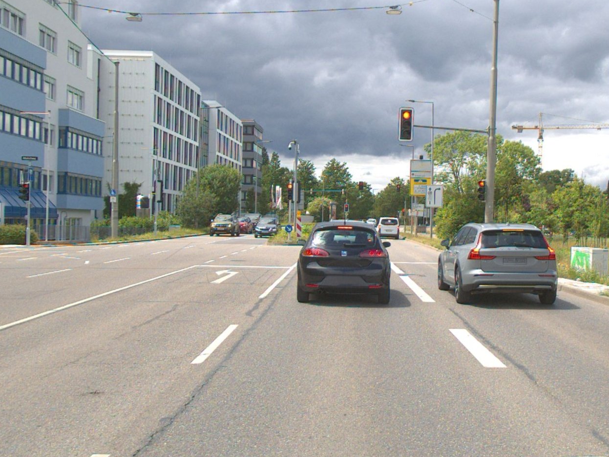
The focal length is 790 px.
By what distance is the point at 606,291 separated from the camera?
49.6ft

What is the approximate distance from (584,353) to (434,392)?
2963mm

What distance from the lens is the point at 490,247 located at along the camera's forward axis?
13927 millimetres

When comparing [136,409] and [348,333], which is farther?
[348,333]

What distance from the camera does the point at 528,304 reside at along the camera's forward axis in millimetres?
14592

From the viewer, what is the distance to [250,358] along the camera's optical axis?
875cm

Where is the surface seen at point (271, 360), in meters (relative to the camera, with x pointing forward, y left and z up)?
(8.69, 0.36, -1.38)

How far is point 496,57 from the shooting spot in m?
34.1

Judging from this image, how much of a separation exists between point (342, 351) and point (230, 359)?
4.44 ft

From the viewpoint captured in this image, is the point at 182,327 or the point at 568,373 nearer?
the point at 568,373

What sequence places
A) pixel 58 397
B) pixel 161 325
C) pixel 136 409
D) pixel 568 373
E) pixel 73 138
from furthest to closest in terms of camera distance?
pixel 73 138 > pixel 161 325 > pixel 568 373 > pixel 58 397 > pixel 136 409

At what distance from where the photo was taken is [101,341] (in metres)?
9.98

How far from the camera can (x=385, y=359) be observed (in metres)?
8.85

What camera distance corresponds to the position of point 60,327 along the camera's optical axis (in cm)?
1117

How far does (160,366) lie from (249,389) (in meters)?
1.51

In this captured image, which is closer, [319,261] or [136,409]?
[136,409]

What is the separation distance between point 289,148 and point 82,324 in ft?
134

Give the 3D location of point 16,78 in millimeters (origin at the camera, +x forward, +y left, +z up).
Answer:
(58455, 20623, 10278)

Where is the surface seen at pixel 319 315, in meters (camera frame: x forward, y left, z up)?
(12.62, -0.25, -1.33)

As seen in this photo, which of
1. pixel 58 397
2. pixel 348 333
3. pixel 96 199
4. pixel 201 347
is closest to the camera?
pixel 58 397

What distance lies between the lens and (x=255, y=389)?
7258mm

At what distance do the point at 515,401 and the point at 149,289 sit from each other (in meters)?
11.3

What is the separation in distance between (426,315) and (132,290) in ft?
22.1
